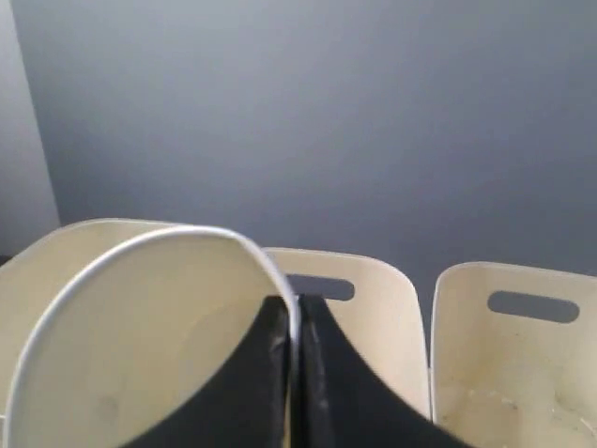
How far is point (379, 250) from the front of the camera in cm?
79.6

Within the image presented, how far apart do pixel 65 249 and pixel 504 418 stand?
455 mm

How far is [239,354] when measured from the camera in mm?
88

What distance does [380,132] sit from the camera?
2.294 ft

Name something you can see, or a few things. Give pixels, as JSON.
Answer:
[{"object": "white paper cup", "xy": [138, 347]}]

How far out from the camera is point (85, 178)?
0.908 m

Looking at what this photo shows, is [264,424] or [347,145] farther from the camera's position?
[347,145]

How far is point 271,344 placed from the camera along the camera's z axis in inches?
3.59

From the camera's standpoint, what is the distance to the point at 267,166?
778 millimetres

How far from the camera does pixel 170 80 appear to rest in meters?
0.751

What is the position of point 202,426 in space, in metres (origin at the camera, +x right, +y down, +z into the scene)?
(-0.013, 0.028, 0.065)

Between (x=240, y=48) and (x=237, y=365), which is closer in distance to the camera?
(x=237, y=365)

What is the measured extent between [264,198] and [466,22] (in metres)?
0.413

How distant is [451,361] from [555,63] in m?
0.421

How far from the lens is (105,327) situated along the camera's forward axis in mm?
148

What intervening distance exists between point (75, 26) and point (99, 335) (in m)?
0.767

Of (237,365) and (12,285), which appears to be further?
(12,285)

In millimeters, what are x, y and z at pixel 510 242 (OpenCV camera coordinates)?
(330, 29, 728)
